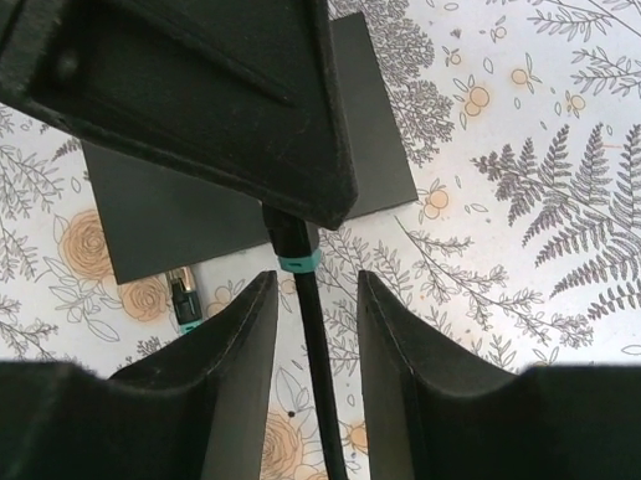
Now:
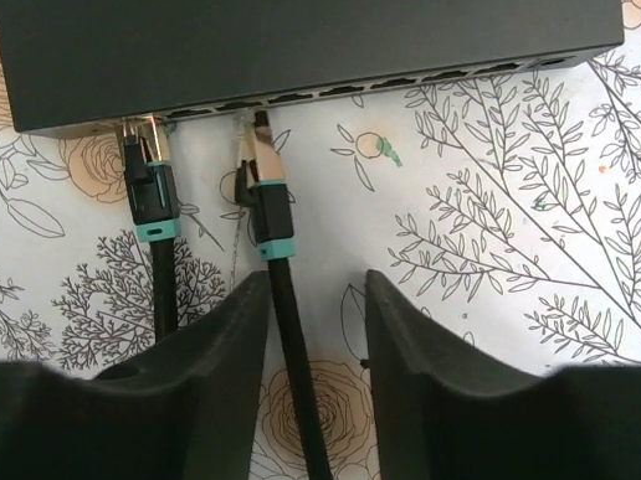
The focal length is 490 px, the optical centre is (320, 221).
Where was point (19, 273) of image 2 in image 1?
[93, 362]
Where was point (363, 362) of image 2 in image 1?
[290, 413]
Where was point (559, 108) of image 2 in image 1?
[395, 263]
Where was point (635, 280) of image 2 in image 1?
hidden
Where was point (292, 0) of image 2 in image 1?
[237, 223]
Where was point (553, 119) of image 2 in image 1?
[392, 270]
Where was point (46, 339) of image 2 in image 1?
hidden
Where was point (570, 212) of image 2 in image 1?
hidden
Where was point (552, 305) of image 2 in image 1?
hidden
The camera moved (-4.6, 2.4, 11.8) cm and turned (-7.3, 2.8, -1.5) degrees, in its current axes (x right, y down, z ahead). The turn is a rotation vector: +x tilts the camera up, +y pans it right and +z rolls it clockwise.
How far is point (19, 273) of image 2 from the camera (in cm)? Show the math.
Same point in image 1: (93, 362)
Lens distortion: small
With the camera's turn undone = (93, 362) rotated by (7.3, -2.8, 1.5) degrees = (67, 293)
Shift in x = 67 - 19 = 48 px
Pixels from centre = 67 - 320 = -253 px
Depth = (focal length * move right - pixels from centre * move ahead) / shift = (490 * (-4.6) - (-253) * 11.8) / 48 = (-2254 - (-2985.4)) / 48 = 731.4 / 48 = 15.2 cm
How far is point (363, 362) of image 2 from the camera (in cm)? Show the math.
Same point in image 1: (290, 413)
Lens distortion: small
With the camera's turn undone = (290, 413) rotated by (7.3, -2.8, 1.5) degrees = (263, 344)
Shift in x = 263 - 363 = -100 px
Pixels from centre = 263 - 320 = -57 px
Depth = (focal length * move right - pixels from centre * move ahead) / shift = (490 * (-4.6) - (-57) * 11.8) / (-100) = (-2254 - (-672.6)) / (-100) = -1581.4 / (-100) = 15.8 cm
